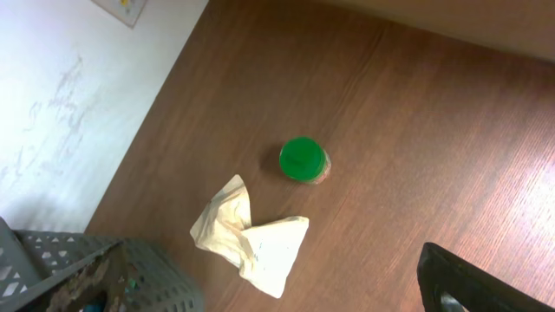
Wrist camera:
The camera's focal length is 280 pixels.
Find the depth of the spot at pixel (x=283, y=85). I need it in cm.
=> 55.2 centimeters
Where along the depth axis is the spot at pixel (x=285, y=176), counting from the camera (cm)?
=> 51.4 centimeters
How much distance separates the camera from the spot at pixel (x=251, y=39) (cm)?
=> 60.2 centimeters
What is the depth value of the spot at pixel (x=290, y=256) (cm)?
=> 46.2 centimeters
